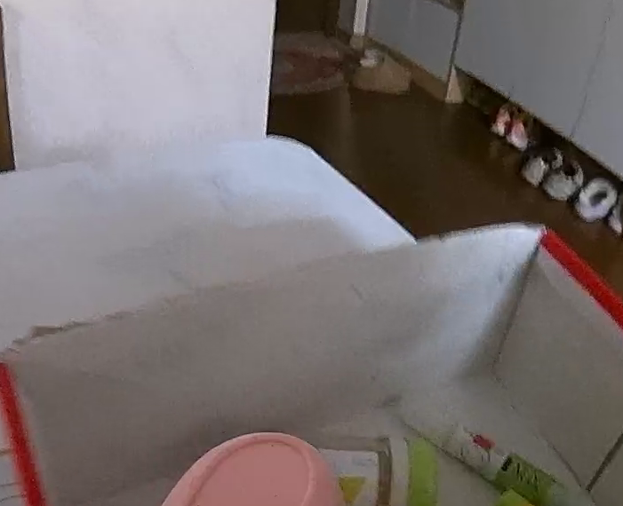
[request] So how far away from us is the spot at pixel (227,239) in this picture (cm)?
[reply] roughly 47.9 centimetres
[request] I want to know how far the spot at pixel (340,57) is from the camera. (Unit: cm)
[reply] roughly 285.7 centimetres
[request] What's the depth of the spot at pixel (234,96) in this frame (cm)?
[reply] roughly 133.1 centimetres
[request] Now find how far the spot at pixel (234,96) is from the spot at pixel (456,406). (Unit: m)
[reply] roughly 1.071 metres
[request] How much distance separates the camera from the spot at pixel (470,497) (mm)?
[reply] roughly 321 millimetres
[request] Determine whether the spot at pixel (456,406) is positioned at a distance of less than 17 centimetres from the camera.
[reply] nope
